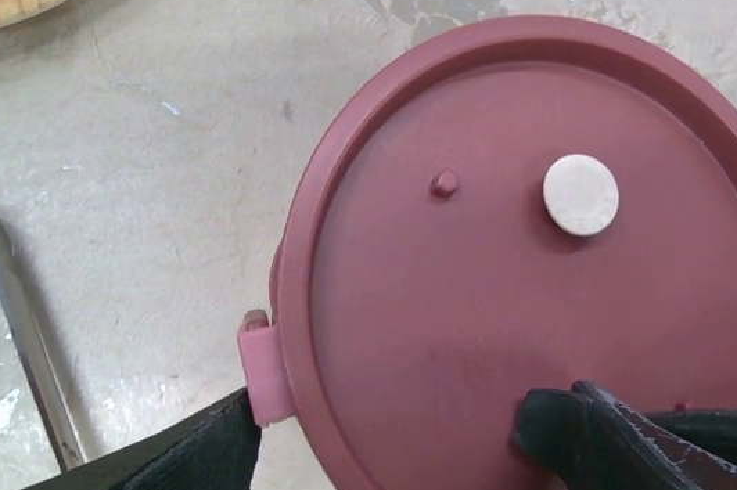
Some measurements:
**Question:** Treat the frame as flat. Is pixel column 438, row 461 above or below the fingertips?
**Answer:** Below.

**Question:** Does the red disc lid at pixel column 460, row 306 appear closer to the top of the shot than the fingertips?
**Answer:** Yes.

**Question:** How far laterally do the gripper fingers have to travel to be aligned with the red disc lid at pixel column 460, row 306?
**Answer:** 10 mm to the right.

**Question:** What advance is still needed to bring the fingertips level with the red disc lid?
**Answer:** 15 mm.

